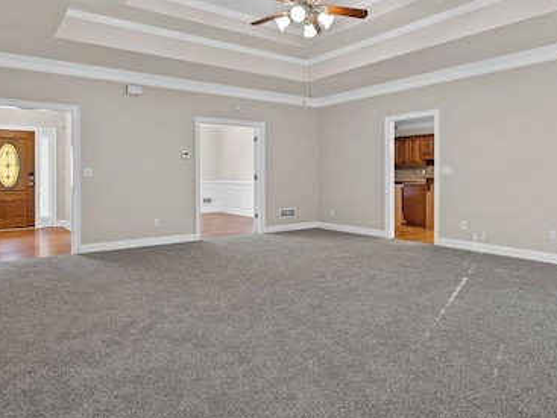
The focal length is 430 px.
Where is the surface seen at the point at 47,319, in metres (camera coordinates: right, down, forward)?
(-1.72, 0.82, 3.49)

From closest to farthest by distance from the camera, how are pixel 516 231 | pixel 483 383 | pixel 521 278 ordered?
pixel 483 383 < pixel 521 278 < pixel 516 231

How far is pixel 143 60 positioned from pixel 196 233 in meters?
2.83

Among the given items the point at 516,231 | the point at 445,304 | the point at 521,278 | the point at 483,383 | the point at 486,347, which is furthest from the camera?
the point at 516,231

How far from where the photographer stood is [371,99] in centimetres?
729

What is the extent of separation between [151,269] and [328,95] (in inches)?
183

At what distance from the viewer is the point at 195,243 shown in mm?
6923

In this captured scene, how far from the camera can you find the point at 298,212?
27.7 feet

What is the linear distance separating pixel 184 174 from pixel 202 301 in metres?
3.62

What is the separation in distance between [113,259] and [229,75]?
3.06 m

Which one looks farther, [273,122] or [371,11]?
[273,122]

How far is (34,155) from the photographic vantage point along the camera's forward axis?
9439 millimetres

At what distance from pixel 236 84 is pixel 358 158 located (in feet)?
8.14

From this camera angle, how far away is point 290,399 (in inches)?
85.7

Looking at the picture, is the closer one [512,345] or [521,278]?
[512,345]

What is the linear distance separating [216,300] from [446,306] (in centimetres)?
194

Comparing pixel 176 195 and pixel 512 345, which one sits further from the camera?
pixel 176 195

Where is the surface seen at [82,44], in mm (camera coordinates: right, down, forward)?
(-2269, -1928, 5155)

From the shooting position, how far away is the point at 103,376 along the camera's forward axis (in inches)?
98.4

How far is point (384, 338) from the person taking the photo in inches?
113

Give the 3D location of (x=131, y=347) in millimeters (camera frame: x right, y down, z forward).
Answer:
(-911, 857, 2885)

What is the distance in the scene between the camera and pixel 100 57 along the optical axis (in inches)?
222

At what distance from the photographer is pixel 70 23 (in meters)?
4.97
